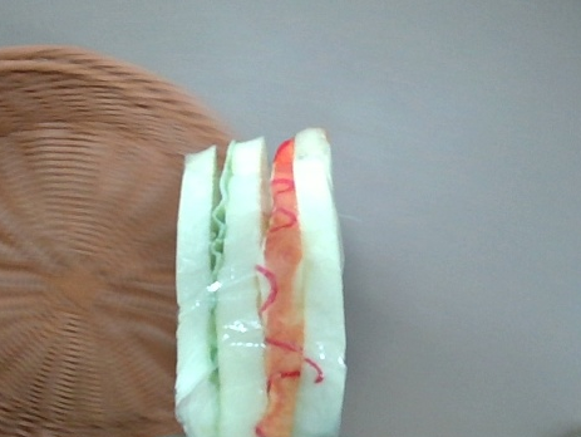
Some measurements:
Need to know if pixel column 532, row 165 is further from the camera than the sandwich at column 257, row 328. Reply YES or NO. YES.
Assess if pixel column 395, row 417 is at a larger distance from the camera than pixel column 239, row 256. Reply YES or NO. YES.
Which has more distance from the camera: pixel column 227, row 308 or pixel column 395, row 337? Pixel column 395, row 337.
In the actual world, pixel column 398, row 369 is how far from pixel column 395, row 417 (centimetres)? 4 cm.
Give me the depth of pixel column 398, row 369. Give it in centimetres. 36 cm.
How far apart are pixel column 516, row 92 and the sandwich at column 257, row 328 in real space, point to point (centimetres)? 30 cm.
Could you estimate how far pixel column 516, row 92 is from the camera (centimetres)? 34 cm.
